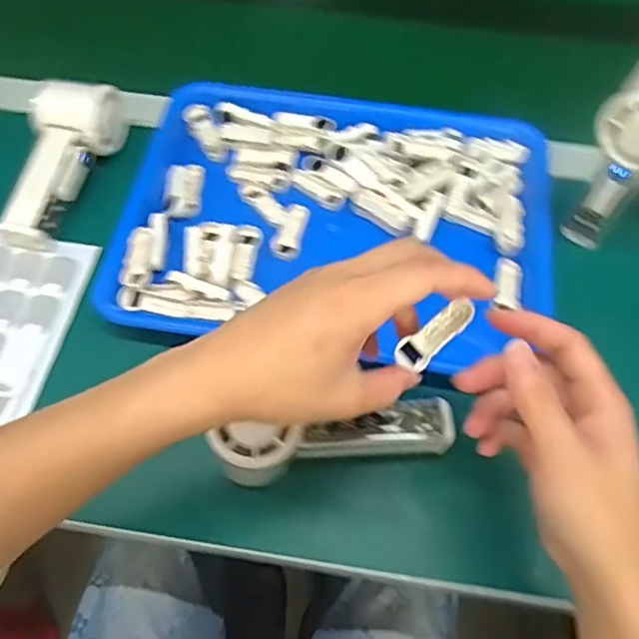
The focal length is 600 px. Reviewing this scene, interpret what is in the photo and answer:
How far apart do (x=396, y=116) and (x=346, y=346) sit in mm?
338

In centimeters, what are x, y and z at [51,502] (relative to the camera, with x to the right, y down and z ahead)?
(-11.6, 8.0, 26.1)

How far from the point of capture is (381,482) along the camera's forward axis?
0.438 metres

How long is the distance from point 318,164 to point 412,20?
1.230 feet

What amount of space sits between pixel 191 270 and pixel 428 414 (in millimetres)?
208

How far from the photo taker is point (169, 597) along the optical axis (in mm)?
519

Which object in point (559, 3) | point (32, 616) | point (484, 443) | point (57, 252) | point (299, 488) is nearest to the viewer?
point (484, 443)

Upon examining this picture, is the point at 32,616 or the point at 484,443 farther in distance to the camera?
the point at 32,616

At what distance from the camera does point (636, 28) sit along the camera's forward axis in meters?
0.688

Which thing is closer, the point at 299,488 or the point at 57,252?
the point at 299,488

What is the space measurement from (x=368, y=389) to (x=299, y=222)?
0.236 m

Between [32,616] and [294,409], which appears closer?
[294,409]

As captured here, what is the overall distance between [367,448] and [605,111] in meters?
0.270

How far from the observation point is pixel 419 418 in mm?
396

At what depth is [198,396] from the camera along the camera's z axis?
0.270 metres

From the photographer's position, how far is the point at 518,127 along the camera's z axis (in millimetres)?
519

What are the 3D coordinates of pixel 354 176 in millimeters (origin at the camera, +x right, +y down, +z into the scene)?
(30, -121, 506)

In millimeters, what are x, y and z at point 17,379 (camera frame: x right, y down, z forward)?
(-218, 44, 434)

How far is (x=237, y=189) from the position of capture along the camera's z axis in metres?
0.512

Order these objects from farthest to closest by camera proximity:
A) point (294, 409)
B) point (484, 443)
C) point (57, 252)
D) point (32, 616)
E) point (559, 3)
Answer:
point (32, 616), point (559, 3), point (57, 252), point (484, 443), point (294, 409)

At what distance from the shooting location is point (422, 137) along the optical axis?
53.0 cm

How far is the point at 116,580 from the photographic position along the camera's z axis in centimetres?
53.3

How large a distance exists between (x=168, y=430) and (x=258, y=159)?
31.8 centimetres
